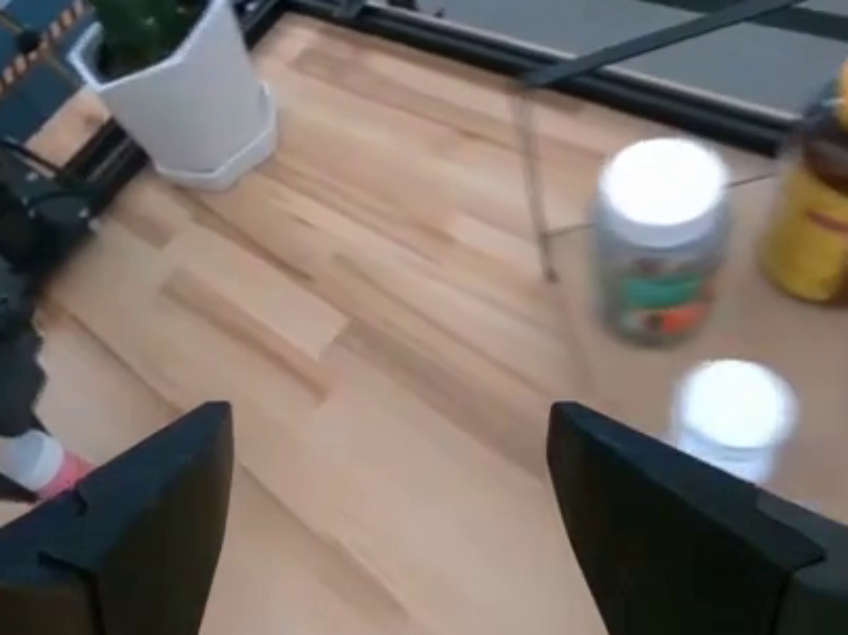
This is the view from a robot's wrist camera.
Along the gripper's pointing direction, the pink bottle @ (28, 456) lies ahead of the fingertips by 11.7 in.
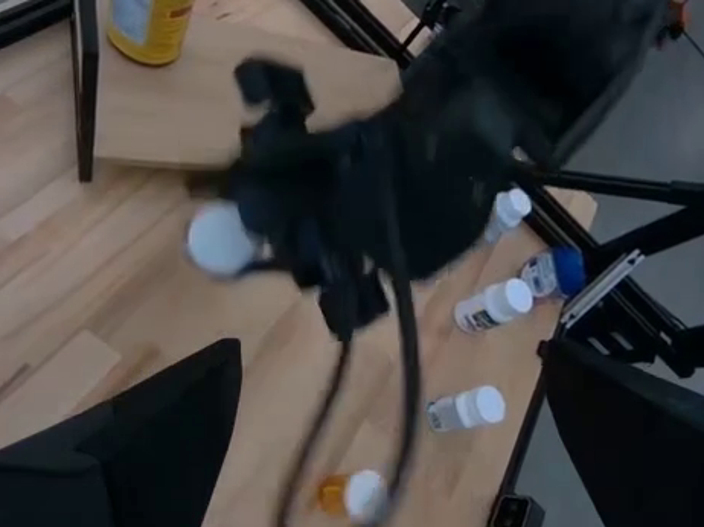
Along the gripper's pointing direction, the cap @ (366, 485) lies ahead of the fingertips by 10.3 in.
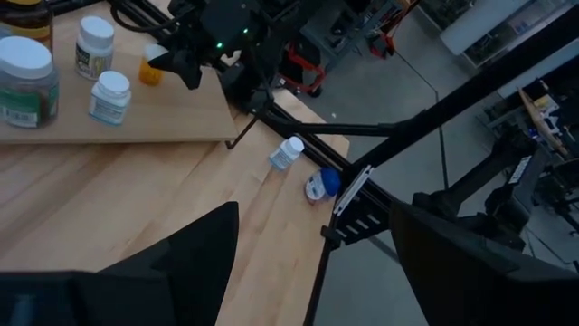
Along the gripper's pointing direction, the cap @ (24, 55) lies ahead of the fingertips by 10.5 in.
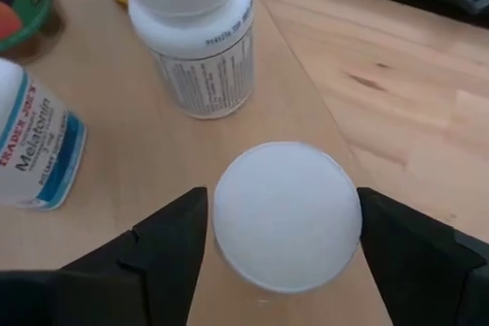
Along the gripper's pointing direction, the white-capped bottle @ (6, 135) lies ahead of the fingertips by 0.7 in.
